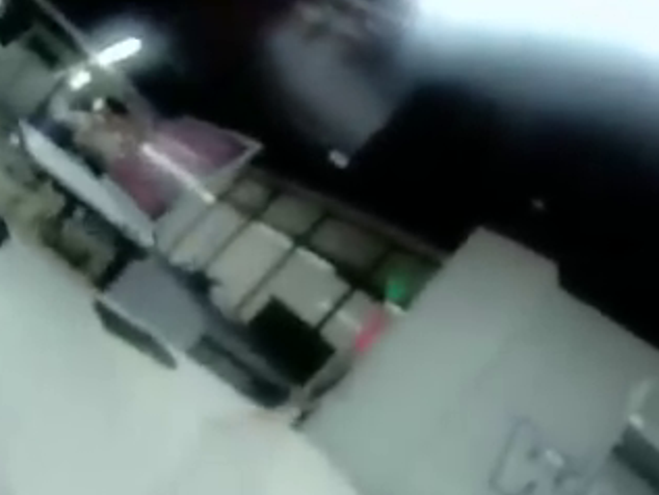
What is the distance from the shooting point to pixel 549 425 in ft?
7.98

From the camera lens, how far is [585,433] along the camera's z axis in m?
2.31

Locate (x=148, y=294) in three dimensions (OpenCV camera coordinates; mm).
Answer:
(-1039, 258, 2394)

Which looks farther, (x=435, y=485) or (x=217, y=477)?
(x=435, y=485)

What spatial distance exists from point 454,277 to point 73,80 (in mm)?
4040

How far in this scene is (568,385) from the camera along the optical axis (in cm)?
253.7

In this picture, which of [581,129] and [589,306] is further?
[589,306]

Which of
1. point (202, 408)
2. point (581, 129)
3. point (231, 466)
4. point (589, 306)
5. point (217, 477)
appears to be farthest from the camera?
point (589, 306)

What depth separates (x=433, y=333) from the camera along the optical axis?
3.00 meters

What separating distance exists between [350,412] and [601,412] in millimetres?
1751

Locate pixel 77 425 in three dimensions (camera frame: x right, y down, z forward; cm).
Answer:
(-19.2, 13.6, 28.2)

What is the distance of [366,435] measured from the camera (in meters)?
2.71

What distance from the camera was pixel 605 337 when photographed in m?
2.62

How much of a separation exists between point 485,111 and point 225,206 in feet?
11.87

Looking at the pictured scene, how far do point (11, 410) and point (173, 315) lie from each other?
2.17m

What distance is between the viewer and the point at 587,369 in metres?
2.55

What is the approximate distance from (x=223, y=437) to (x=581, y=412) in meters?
2.68

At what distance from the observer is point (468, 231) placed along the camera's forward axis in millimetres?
3617

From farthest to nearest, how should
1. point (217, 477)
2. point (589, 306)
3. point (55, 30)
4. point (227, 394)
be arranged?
point (55, 30) > point (589, 306) > point (227, 394) > point (217, 477)

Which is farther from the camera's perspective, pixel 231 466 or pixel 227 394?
pixel 227 394

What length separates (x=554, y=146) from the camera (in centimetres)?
242.8

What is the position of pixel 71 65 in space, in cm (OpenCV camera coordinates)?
(-248.3, -201.4, 373.3)

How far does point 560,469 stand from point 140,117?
4805 mm
